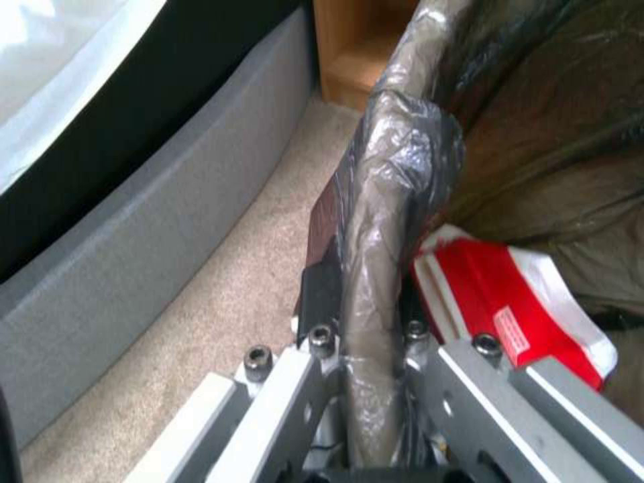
Who's closer to the camera, the surface at (154, 37) or the surface at (498, 310)? surface at (498, 310)
Who's closer to the camera, the surface at (497, 219) or the surface at (137, 325)? surface at (497, 219)
Who's closer to the camera, the surface at (586, 97) or the red wrapper at (510, 302)? surface at (586, 97)
